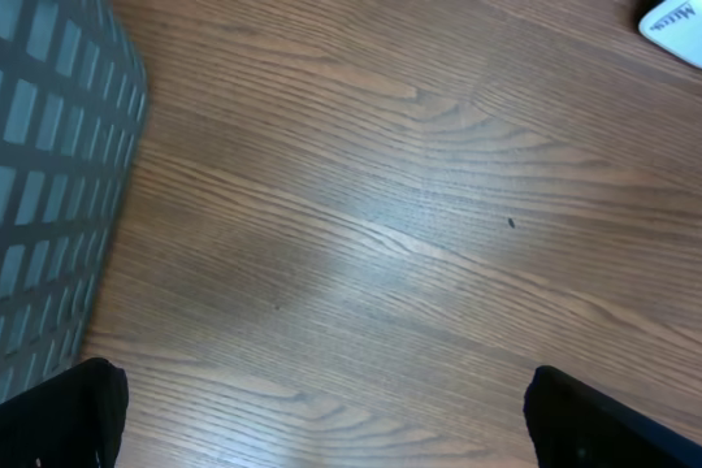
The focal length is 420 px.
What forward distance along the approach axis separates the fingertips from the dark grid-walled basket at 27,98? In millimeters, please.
119mm
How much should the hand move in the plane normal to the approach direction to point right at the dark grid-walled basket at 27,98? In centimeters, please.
Left: 12.8cm / up: 4.6cm
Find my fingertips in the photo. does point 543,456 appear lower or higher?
Lower
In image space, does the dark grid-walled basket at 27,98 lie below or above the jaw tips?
Above
